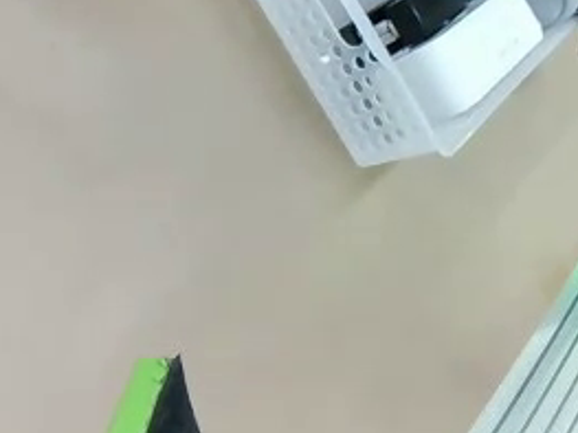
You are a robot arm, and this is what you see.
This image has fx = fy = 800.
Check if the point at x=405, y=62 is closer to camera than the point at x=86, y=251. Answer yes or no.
No
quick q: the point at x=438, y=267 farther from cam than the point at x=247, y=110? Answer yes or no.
Yes
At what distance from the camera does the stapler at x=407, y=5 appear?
517 millimeters
